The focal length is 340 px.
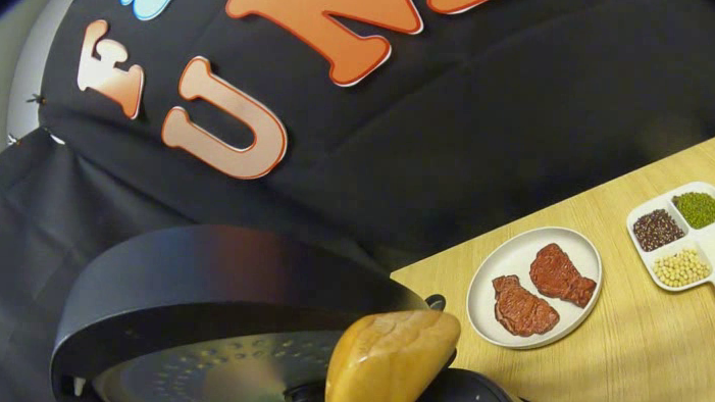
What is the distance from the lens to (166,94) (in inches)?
22.89

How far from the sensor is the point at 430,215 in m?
0.67

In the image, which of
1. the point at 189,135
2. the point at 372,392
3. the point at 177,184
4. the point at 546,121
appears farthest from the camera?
the point at 177,184

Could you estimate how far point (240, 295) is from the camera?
0.282 ft

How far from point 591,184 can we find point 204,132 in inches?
29.90

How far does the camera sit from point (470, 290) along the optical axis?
45.7 centimetres

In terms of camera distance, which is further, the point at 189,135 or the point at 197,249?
the point at 189,135

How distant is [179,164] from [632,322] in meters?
0.90

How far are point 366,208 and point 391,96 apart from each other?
28.2cm

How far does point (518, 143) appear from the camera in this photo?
50.2 centimetres

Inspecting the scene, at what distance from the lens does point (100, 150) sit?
0.69 m

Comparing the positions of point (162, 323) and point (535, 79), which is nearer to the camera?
point (162, 323)

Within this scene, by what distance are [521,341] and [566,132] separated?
376mm

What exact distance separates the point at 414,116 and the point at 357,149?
13.0cm

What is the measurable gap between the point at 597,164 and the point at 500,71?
0.793 feet

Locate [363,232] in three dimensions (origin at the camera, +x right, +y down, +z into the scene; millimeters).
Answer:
(14, 80, 744)

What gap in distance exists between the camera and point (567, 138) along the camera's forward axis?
1.497 ft

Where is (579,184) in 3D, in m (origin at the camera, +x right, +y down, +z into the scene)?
(0.396, -0.059, 0.497)

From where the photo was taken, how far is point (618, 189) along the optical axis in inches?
16.32

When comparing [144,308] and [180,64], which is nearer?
[144,308]

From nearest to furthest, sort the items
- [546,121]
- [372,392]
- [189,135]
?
[372,392], [546,121], [189,135]

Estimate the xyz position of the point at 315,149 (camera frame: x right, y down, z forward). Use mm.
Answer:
(-79, -115, 624)

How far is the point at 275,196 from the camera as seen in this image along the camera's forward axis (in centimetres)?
72.3
